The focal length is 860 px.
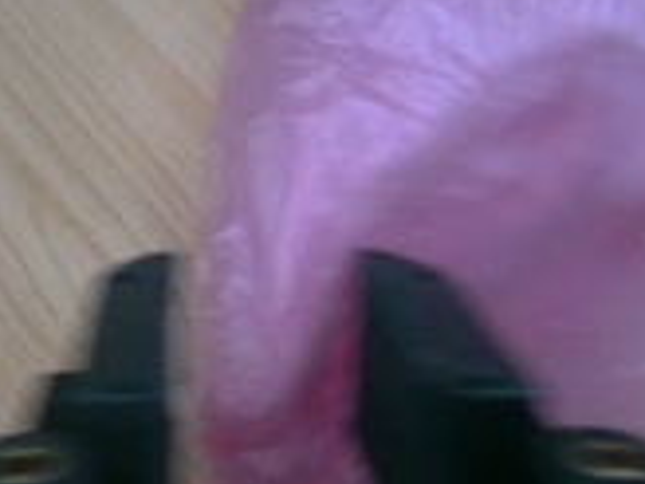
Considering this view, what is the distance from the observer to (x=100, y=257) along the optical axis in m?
0.146

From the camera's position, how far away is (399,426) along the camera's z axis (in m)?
0.084

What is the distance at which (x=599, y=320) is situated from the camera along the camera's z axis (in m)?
0.138

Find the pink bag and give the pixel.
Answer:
(528,147)

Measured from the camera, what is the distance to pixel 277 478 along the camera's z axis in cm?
10.5

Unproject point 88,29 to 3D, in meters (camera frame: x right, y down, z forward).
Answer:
(-0.049, -0.044, 0.175)

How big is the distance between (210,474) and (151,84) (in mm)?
86

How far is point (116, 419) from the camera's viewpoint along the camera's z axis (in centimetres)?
7.0

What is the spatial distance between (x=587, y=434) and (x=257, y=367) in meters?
0.042

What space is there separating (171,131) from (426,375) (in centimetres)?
9.9

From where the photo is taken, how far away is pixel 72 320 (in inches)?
5.48

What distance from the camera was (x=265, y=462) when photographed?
0.105 metres

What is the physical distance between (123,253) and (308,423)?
0.056 meters

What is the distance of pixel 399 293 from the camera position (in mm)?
94

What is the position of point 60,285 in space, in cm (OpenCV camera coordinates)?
(-4.5, 0.7, 14.2)
